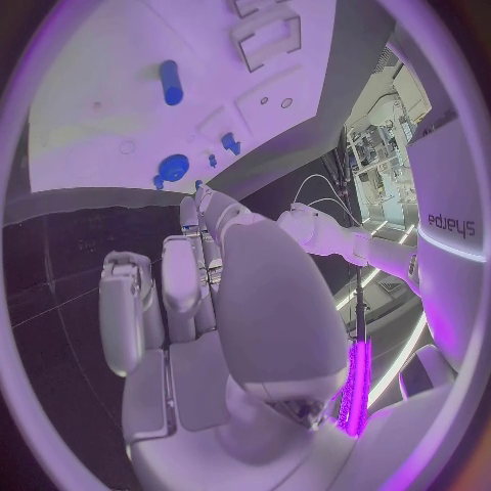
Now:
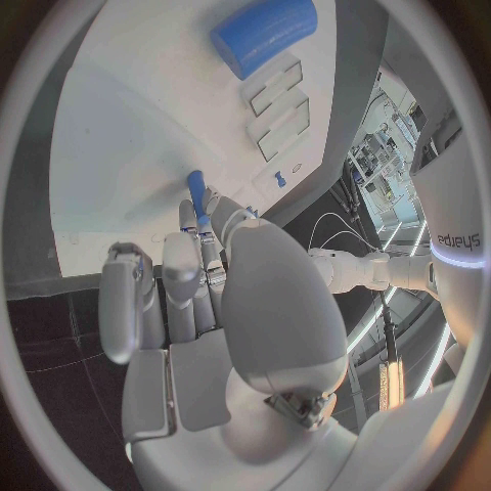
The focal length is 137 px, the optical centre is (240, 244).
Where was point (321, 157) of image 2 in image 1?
[316, 107]
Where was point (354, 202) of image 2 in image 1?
[345, 176]
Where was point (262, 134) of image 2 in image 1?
[246, 35]
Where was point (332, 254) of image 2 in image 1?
[316, 213]
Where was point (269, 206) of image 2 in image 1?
[255, 145]
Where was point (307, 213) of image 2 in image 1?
[295, 174]
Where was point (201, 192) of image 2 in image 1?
[171, 78]
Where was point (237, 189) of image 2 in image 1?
[218, 105]
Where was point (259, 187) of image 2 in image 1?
[243, 112]
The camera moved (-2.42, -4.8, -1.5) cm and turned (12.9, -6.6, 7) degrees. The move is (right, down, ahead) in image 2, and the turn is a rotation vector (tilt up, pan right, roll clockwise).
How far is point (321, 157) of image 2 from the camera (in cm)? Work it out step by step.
In image 1: (316, 107)
Lens distortion: too large to triangulate
Estimated depth ~ 26.8 cm
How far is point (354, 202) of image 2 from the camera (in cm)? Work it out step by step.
In image 1: (345, 176)
Lens distortion: too large to triangulate
Estimated depth ~ 57.9 cm
